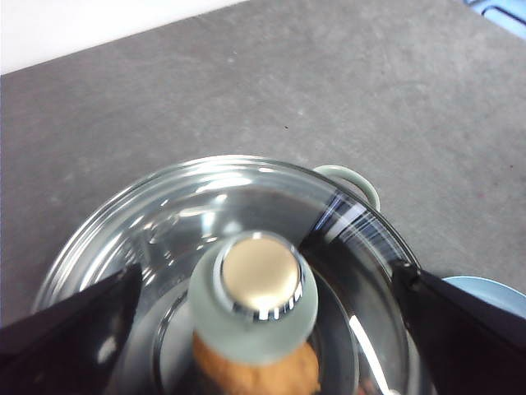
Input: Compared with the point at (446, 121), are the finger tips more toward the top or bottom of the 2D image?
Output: Bottom.
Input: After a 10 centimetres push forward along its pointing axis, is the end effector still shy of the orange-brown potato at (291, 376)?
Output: No.
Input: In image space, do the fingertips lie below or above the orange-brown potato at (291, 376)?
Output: Above.
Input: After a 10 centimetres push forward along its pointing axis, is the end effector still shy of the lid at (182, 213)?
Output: Yes.
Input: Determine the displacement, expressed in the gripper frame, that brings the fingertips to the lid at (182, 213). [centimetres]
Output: left: 6.5, then down: 3.6, then forward: 14.1
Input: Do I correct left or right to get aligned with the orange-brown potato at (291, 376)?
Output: right
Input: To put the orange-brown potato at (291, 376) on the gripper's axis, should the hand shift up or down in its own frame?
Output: down
